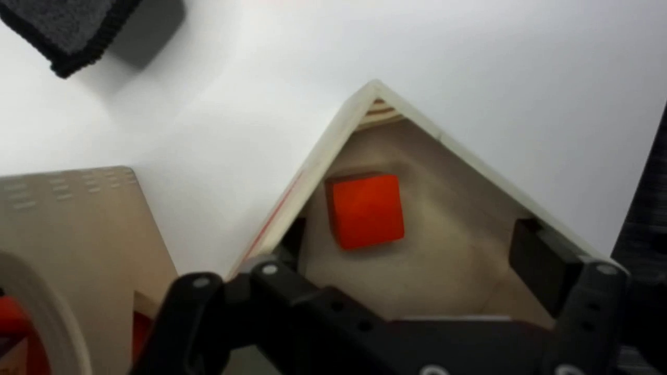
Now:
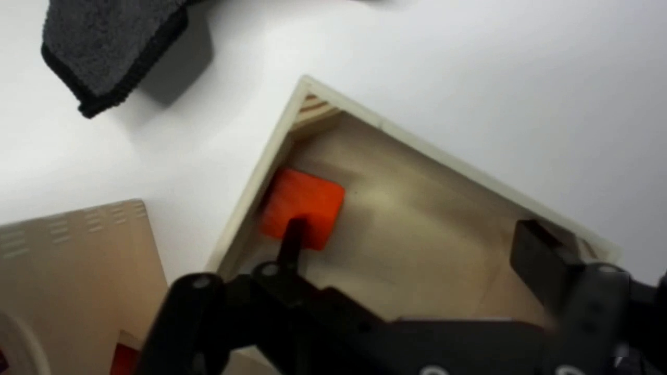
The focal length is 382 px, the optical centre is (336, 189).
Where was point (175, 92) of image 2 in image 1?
[148, 52]
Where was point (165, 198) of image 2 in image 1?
[153, 164]
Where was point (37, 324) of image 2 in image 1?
[57, 276]
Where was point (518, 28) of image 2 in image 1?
out of view
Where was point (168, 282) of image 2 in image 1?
[167, 249]
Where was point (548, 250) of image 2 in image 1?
on the gripper
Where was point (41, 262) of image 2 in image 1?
[49, 217]
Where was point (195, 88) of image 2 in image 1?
[169, 46]
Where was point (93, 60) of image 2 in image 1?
[60, 16]
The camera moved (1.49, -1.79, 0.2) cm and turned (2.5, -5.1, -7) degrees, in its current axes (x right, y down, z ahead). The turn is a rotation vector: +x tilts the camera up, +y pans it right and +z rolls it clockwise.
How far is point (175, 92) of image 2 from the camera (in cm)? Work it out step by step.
Match in image 1: (148, 52)
Lens distortion: small
Without the rotation = (148, 52) rotated by (-2.5, 5.1, 7) degrees = (207, 56)
Parallax in y = 56 - 92 = -36 px
Pixels from centre = 56 - 189 = -133 px
Depth = (focal length * move down - pixels from centre * move ahead) / parallax = (382 * (-1.79) - (-133) * 0.2) / (-36) = (-683.78 - (-26.6)) / (-36) = -657.18 / (-36) = 18.3 cm
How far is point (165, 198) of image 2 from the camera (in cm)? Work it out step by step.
Match in image 1: (153, 164)
Lens distortion: small
Without the rotation = (153, 164) rotated by (-2.5, 5.1, 7) degrees = (197, 162)
Parallax in y = 162 - 198 = -36 px
Pixels from centre = 162 - 189 = -27 px
Depth = (focal length * move down - pixels from centre * move ahead) / parallax = (382 * (-1.79) - (-27) * 0.2) / (-36) = (-683.78 - (-5.4)) / (-36) = -678.38 / (-36) = 18.8 cm
